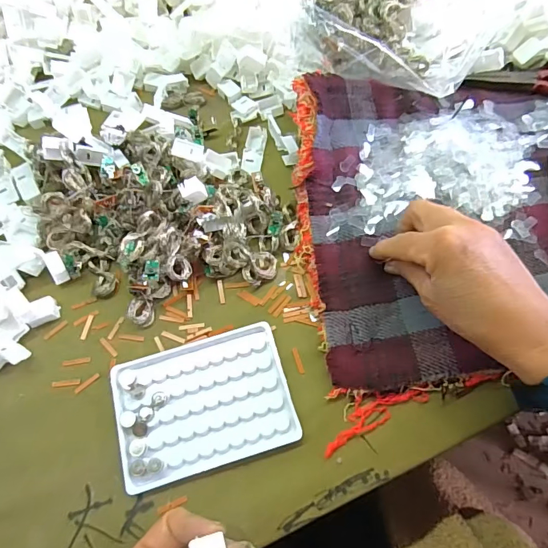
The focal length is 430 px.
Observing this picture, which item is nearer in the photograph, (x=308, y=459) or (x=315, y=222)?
(x=308, y=459)

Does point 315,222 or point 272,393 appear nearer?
point 272,393

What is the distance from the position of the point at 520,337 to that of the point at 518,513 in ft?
3.01

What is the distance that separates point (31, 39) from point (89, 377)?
0.38 metres

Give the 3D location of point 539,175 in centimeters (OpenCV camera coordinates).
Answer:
(23.6, -8.8, 38.5)

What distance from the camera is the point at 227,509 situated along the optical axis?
0.977 ft

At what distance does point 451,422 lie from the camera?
1.047 feet

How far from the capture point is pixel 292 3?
1.475 feet

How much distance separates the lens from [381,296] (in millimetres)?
349

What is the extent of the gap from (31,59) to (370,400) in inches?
19.43

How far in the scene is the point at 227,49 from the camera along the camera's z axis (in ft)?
1.43

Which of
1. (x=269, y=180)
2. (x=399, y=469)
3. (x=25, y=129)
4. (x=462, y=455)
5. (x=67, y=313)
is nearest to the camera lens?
(x=399, y=469)

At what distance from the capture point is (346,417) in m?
0.32

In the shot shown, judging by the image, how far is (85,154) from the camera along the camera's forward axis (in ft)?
1.33

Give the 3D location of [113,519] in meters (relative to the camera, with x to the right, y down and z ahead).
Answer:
(-0.111, 0.171, 0.301)

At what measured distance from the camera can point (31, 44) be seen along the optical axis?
1.553 ft

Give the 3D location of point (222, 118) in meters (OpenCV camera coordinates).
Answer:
(-0.054, -0.162, 0.451)

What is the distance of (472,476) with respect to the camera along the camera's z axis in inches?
38.37

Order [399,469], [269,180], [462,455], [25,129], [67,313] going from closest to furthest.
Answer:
[399,469] → [67,313] → [269,180] → [25,129] → [462,455]

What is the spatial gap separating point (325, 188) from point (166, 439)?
242mm

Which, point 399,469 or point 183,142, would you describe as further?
point 183,142

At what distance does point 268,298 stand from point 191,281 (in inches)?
2.68

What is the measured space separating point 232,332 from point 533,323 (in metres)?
0.21
